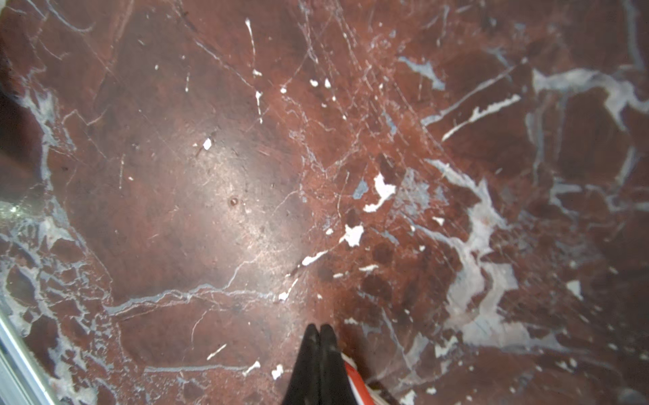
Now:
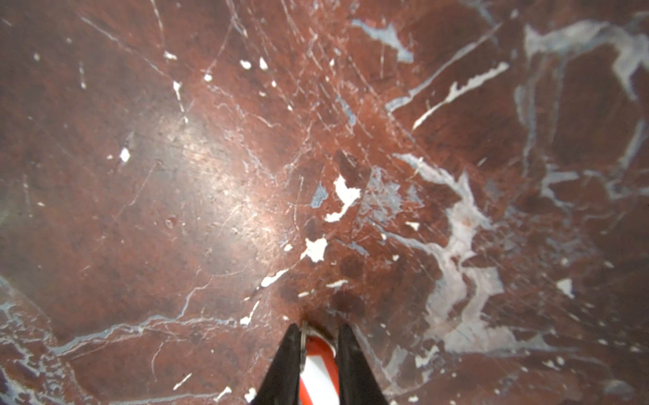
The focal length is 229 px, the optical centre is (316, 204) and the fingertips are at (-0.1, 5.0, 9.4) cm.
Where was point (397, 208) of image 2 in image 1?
[426, 204]
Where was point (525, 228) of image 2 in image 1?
[537, 231]
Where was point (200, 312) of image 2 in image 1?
[245, 284]
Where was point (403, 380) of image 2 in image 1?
[422, 369]
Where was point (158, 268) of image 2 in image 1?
[215, 241]
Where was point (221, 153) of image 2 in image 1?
[285, 148]
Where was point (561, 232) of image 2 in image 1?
[568, 237]
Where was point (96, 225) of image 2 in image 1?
[172, 199]
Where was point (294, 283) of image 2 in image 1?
[331, 264]
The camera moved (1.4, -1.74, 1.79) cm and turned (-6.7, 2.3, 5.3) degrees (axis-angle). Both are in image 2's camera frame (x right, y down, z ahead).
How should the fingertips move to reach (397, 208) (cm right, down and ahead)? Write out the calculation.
In image 1: (426, 204)
Lens distortion: small
Corrected for the turn = (426, 204) rotated by (6.7, -2.3, -5.3) degrees = (414, 168)
Disparity in y = 168 - 208 = -40 px
Pixels from centre = 168 - 204 = -36 px
Depth = (focal length * move down - pixels from centre * move ahead) / disparity = (229 * (-1.74) - (-36) * 1.79) / (-40) = (-398.46 - (-64.44)) / (-40) = -334.02 / (-40) = 8.4 cm
Right of the camera = (x - centre x) * depth / focal length = (397 - 316) * 8.4 / 229 = 3.0 cm
Down from the camera = (y - centre y) * depth / focal length = (208 - 204) * 8.4 / 229 = 0.1 cm
Offset = (right, down, depth) - fingertips = (3.0, 0.1, 8.4) - (-0.1, 5.0, 9.4) = (3.1, -4.9, -1.0) cm
Would the fingertips close on that exact spot? no
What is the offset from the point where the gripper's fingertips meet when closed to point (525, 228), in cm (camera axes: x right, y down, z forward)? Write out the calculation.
In image 1: (537, 231)
Lens distortion: small
Corrected for the turn = (537, 231) rotated by (6.7, -2.3, -5.3) degrees = (520, 184)
Disparity in y = 184 - 228 = -44 px
Pixels from centre = 184 - 204 = -20 px
Depth = (focal length * move down - pixels from centre * move ahead) / disparity = (229 * (-1.74) - (-20) * 1.79) / (-44) = (-398.46 - (-35.8)) / (-44) = -362.66 / (-44) = 8.2 cm
Right of the camera = (x - centre x) * depth / focal length = (525 - 316) * 8.2 / 229 = 7.5 cm
Down from the camera = (y - centre y) * depth / focal length = (228 - 204) * 8.2 / 229 = 0.9 cm
Offset = (right, down, depth) - fingertips = (7.5, 0.9, 8.2) - (-0.1, 5.0, 9.4) = (7.6, -4.1, -1.2) cm
Would the fingertips close on that exact spot? no
